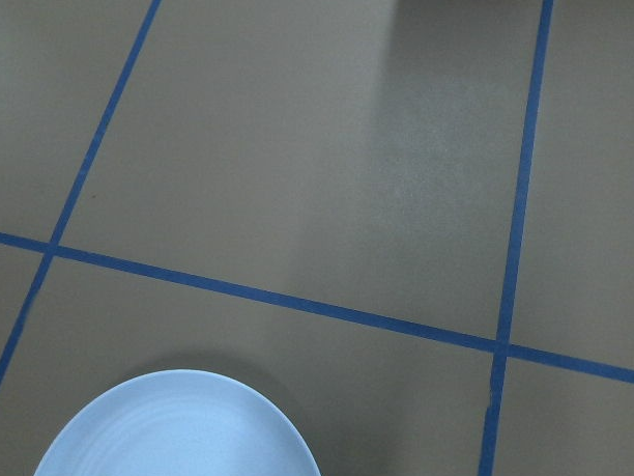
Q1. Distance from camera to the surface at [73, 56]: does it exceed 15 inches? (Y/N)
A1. Y

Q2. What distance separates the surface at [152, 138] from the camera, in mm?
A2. 461 millimetres

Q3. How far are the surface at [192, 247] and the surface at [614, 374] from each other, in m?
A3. 0.356 metres

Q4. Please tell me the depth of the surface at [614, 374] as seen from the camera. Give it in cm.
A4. 36.1 centimetres

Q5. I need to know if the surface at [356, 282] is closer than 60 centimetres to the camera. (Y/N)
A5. Y

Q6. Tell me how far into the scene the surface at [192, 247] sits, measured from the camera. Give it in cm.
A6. 42.4 centimetres

